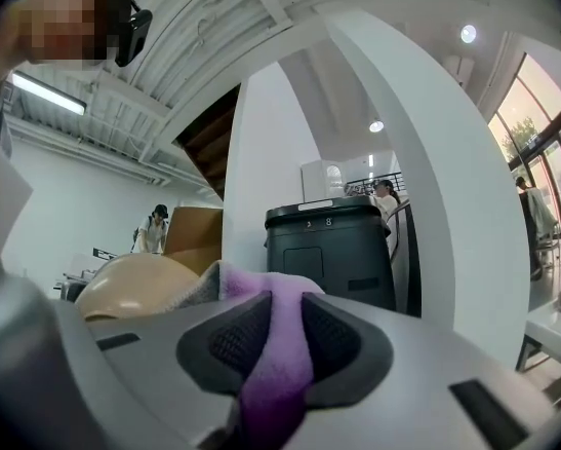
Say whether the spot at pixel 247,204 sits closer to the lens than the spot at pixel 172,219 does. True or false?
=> False
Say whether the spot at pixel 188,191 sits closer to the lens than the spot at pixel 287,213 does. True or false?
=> False
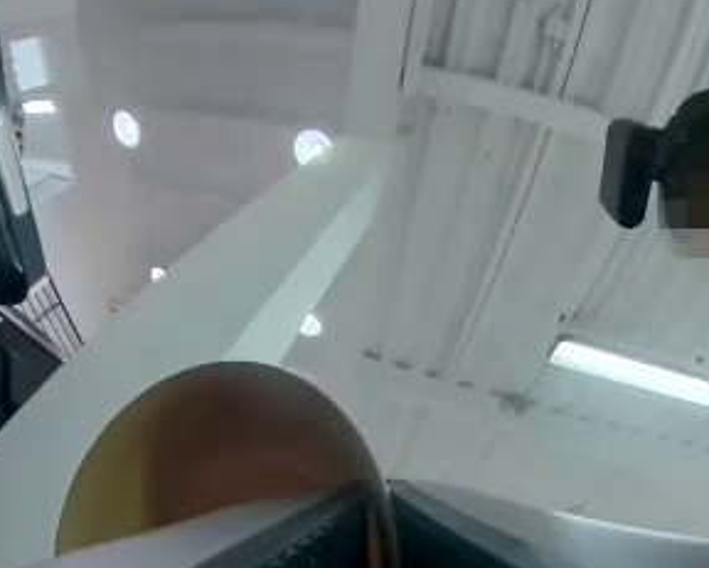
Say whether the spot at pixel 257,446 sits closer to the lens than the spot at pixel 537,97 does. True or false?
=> True
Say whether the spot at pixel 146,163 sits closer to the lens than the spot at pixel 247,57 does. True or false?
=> False
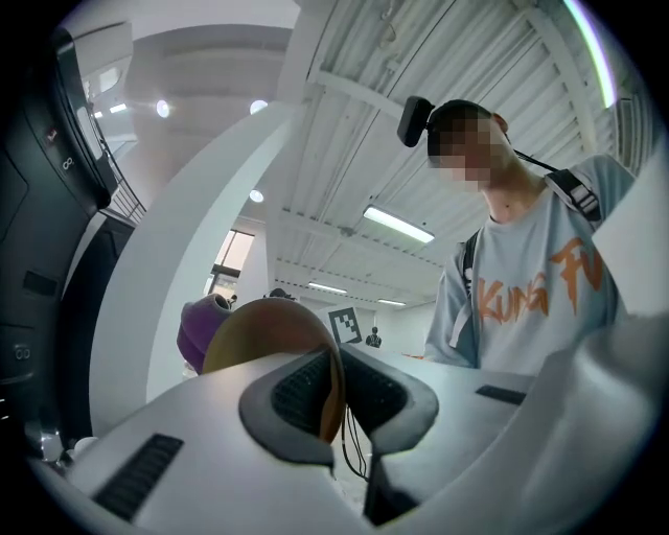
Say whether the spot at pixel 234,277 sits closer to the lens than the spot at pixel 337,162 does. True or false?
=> False
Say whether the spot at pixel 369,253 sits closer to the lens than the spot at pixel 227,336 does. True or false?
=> False
